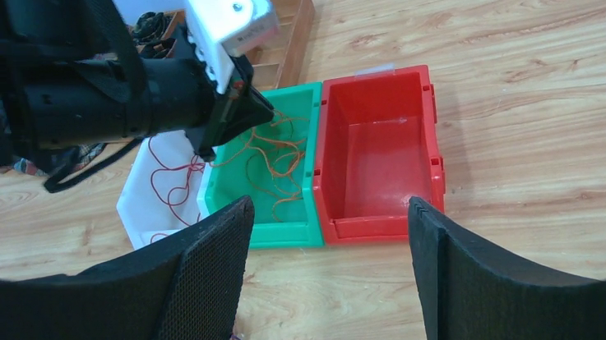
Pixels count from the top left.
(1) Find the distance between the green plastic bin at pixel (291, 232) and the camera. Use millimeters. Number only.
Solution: 368
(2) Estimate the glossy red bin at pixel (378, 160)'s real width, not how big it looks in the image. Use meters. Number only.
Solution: 0.119
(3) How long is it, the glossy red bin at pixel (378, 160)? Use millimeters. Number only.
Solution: 180
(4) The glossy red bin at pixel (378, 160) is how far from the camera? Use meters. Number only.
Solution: 0.426
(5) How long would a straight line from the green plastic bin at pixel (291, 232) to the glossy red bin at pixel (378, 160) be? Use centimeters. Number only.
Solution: 13.5
